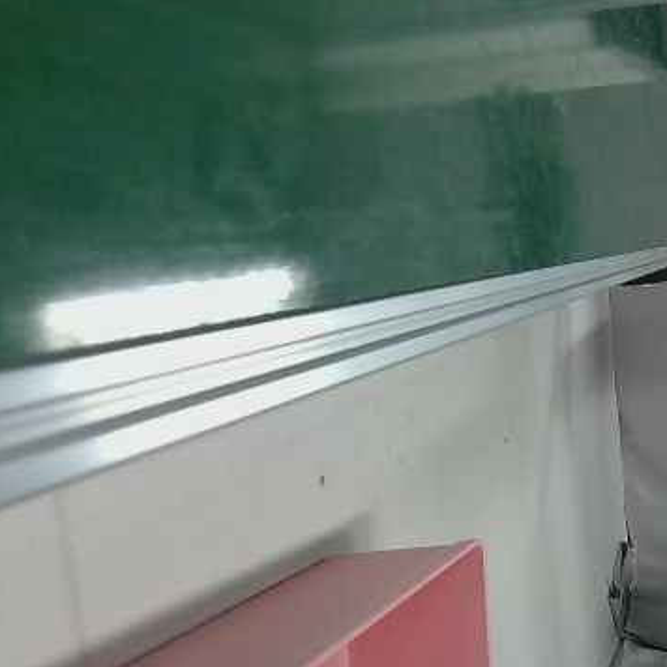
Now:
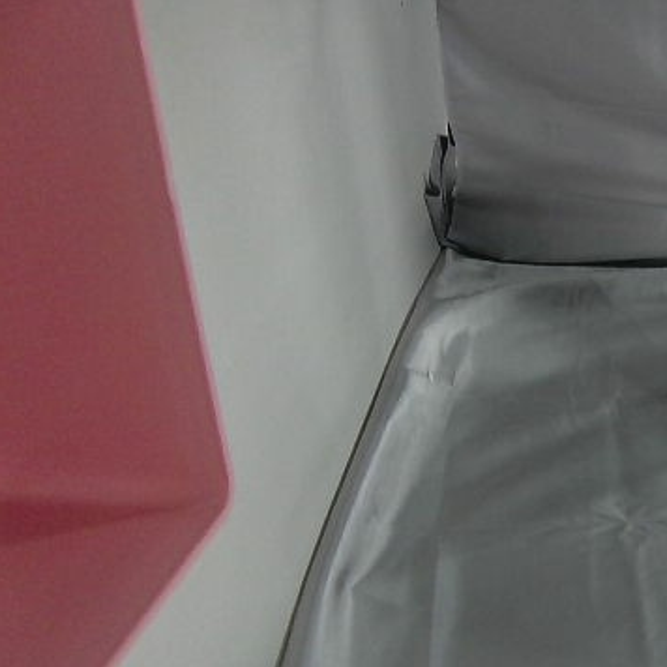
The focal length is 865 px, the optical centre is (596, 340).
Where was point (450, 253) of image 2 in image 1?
[627, 645]
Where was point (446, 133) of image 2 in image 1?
[626, 540]
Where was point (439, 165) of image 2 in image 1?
[620, 568]
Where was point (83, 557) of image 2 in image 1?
out of view
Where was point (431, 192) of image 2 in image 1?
[614, 594]
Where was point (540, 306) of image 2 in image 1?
out of view
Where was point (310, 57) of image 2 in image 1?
[536, 522]
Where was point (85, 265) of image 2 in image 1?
out of view
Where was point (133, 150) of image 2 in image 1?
out of view
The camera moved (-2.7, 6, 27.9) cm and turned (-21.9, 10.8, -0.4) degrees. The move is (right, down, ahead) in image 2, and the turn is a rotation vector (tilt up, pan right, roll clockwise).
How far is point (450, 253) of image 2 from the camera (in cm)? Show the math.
In image 1: (627, 645)
Lens distortion: small
With the camera's turn undone = (627, 645) rotated by (21.9, -10.8, 0.4) degrees = (463, 303)
Shift in y = 303 − 253 = 50 px
Pixels from centre = 303 − 340 = -37 px
Depth = (focal length × move down − pixels from centre × move ahead) ÷ shift = (865 × 6 − (-37) × 27.9) ÷ 50 = (5190 − (-1032.3)) ÷ 50 = 6222.3 ÷ 50 = 124.4 cm
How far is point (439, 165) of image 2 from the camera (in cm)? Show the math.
In image 1: (620, 568)
Lens distortion: small
With the camera's turn undone = (620, 568) rotated by (21.9, -10.8, 0.4) degrees = (455, 231)
Shift in y = 231 − 165 = 66 px
Pixels from centre = 231 − 340 = -109 px
Depth = (focal length × move down − pixels from centre × move ahead) ÷ shift = (865 × 6 − (-109) × 27.9) ÷ 66 = (5190 − (-3041.1)) ÷ 66 = 8231.1 ÷ 66 = 124.7 cm
